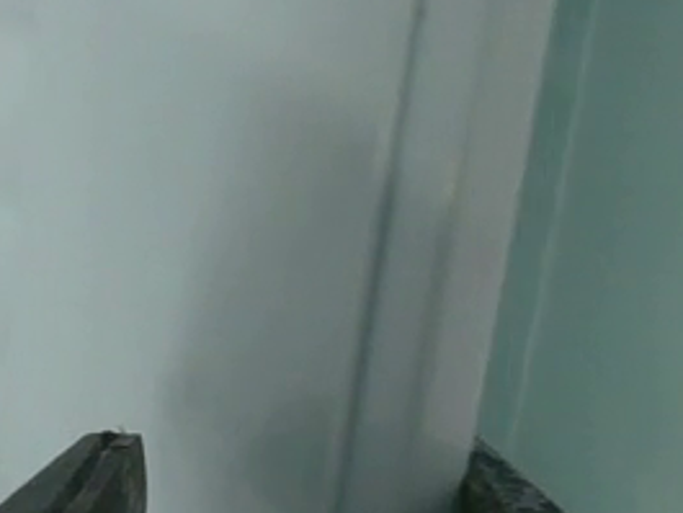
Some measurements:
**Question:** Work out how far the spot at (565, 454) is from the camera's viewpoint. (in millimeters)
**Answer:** 316

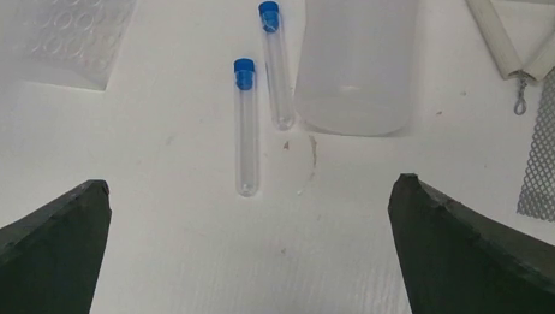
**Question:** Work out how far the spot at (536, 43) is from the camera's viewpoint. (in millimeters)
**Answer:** 276

